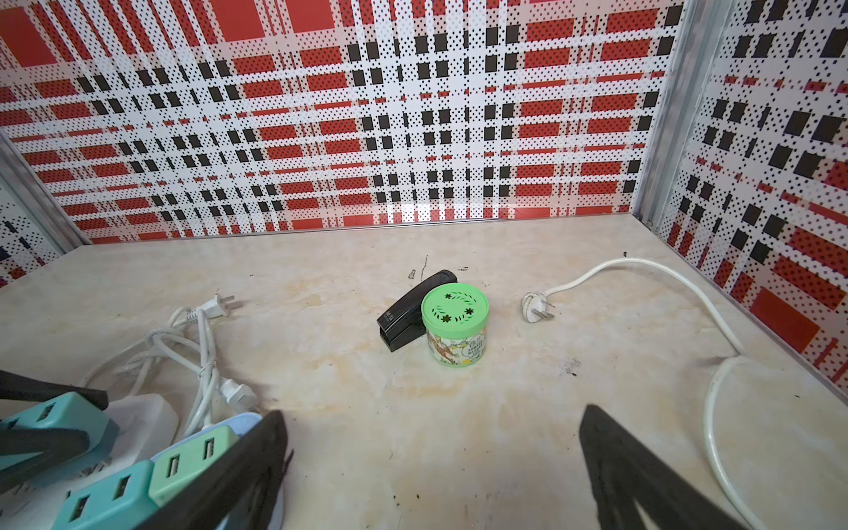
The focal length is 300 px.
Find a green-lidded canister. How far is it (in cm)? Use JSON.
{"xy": [455, 306], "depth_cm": 29.8}
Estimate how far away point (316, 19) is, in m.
0.458
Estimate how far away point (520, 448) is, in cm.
23.4
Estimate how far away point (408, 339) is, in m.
0.328
